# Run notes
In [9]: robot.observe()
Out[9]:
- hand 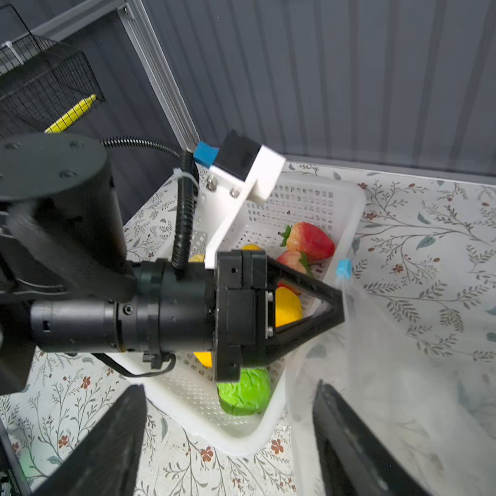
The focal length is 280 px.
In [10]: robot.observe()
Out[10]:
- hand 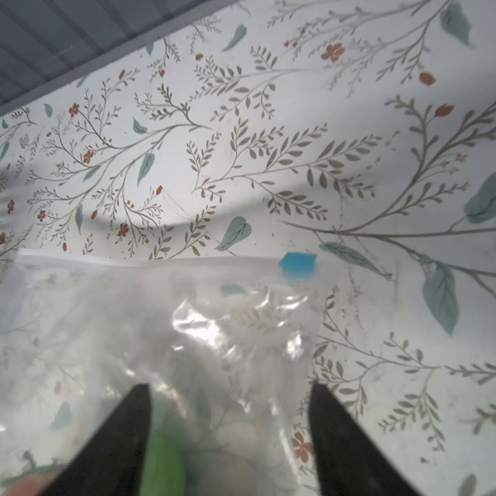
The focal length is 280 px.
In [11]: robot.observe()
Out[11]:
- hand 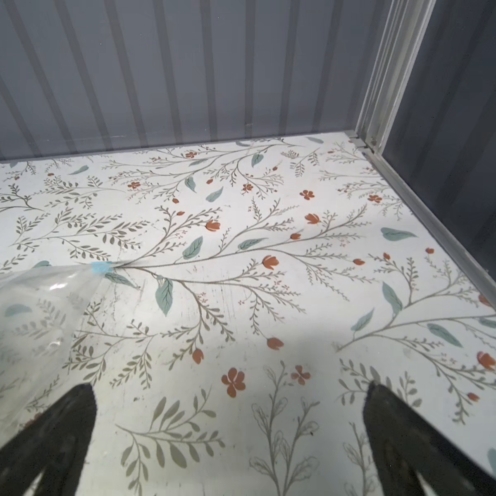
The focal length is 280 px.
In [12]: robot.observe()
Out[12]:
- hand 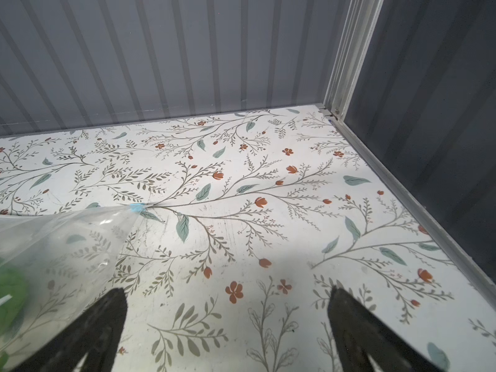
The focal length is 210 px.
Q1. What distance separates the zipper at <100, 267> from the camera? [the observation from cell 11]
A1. 10.4 inches

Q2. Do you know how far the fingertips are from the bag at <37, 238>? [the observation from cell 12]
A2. 10.5 inches

